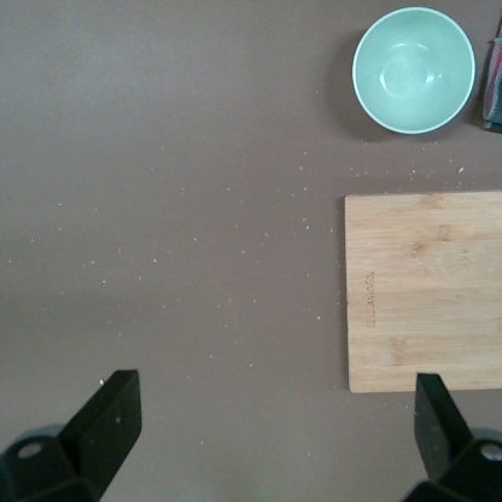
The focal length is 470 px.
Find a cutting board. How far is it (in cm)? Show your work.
Pixel: (454, 285)
Edge pixels: (491, 192), (497, 387)
Span in the image = sqrt((497 - 491)^2 + (387 - 192)^2) = 195 px
Physical span ≈ 23.5 cm
Depth = focal length * physical span / span in the image = 470 * 23.5 / 195 = 56.6 cm
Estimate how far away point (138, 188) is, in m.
0.54
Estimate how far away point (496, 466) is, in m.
0.10
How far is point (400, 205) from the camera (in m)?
0.52
